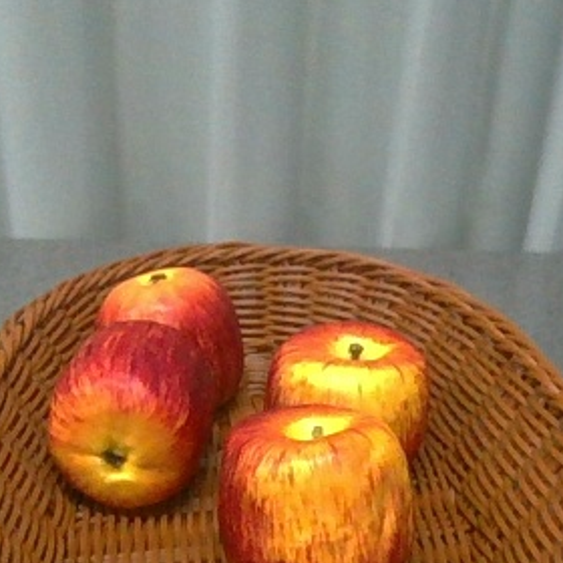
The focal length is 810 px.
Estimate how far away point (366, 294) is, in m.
0.429
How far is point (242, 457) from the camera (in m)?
0.272
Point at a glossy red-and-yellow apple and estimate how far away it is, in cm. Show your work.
Location: (183, 298)
Opposite edges: (126, 281), (241, 357)
Span in pixels = sqrt((241 - 126)^2 + (357 - 281)^2) = 138 px
Physical span ≈ 6.6 cm
Depth = focal length * physical span / span in pixels = 810 * 6.6 / 138 = 38.7 cm
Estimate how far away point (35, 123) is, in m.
0.618
